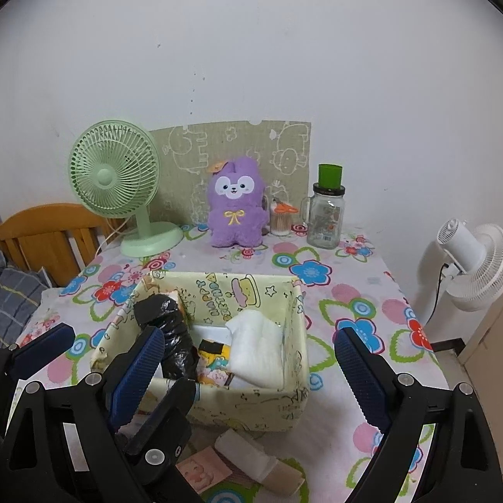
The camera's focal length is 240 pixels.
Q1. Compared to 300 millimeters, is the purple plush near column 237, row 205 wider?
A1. Nope.

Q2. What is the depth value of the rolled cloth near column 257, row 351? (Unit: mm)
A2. Around 243 millimeters.

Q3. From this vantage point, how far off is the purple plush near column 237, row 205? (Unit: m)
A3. 0.517 meters.

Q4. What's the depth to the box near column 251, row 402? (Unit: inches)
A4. 6.2 inches or so.

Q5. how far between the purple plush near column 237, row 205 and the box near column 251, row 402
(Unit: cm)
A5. That's roughly 43.0 centimeters.

